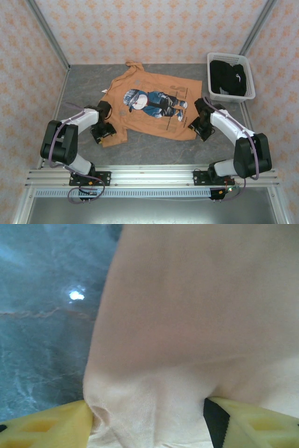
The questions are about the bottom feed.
Operator: i need the depth for the shirt at (196,317)
Report lengths in mm.
Robot: about 69 millimeters
Operator: 100 millimeters: is pixel (215,329) farther than that from the camera?
Robot: no
Operator: Work out how far pixel (53,273) is from the camera's viewpoint. Report lengths in mm.
Robot: about 62 millimeters
Operator: Estimate the distance from the camera to pixel (170,373). Report lengths in mm.
Robot: about 80 millimeters
Operator: Between pixel (15,292) and pixel (159,398), what's closest to the camera?
Robot: pixel (15,292)
Operator: I want to know how far pixel (58,342) is from the shirt at (196,317). Report lengths in mm.
Robot: about 57 millimeters
Operator: What's the spatial distance between pixel (15,292) and pixel (53,273) in mm?
Robot: about 17 millimeters
